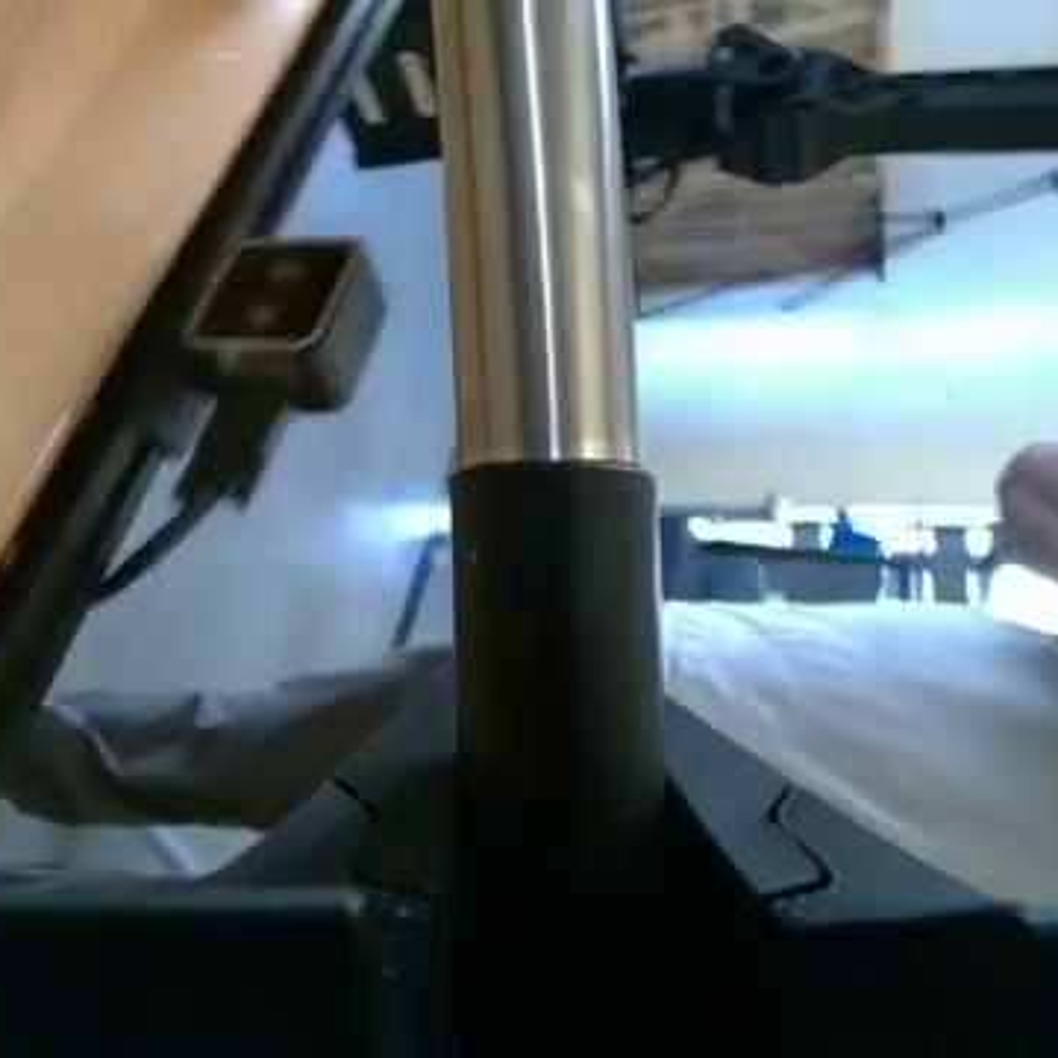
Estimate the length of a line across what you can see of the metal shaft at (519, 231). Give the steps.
Real span ≈ 1.8 cm
Endpoints: (450, 235), (626, 225)
Span in the image = √((626 - 450)² + (235 - 225)²) = 176 px
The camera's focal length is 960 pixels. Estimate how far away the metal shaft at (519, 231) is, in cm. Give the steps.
Distance from the camera = focal length × real span / span in the image = 960 × 1.8 / 176 = 9.8 cm
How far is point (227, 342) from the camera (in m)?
0.270
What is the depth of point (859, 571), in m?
2.876
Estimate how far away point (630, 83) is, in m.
0.687
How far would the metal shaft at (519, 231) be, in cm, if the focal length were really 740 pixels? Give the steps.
Distance from the camera = focal length × real span / span in the image = 740 × 1.8 / 176 = 7.6 cm
